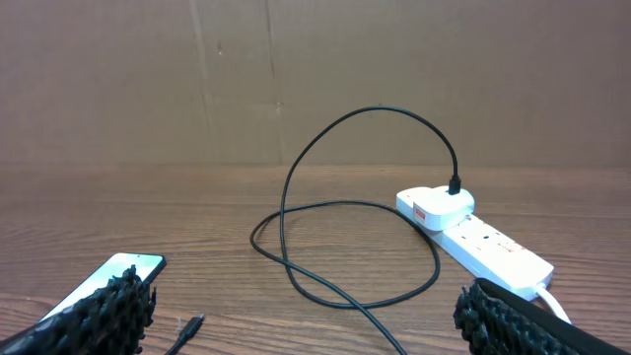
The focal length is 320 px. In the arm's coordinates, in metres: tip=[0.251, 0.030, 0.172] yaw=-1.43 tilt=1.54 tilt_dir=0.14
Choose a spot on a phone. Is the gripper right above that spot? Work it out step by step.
Phone: at (150, 262)
Spot straight below the gripper: below the picture
Offset right in the picture ≈ -0.208 m
Offset up in the picture ≈ 0.226 m
Picture right, in the arm's axes = (cos(yaw), sin(yaw)) = (cos(-1.43), sin(-1.43)) = (0.140, -0.990)
Picture up, in the arm's axes = (-sin(yaw), cos(yaw)) = (0.990, 0.140)
Move = offset right * picture right + offset up * picture up = -0.208 * (0.140, -0.990) + 0.226 * (0.990, 0.140) = (0.195, 0.238) m
Goal = tip + move = (0.251, 0.030) + (0.195, 0.238) = (0.446, 0.268) m
Length of the move = sqrt(0.195^2 + 0.238^2) = 0.308 m
Lined up (within 0.02 m)? 0.308 >= 0.02, so no
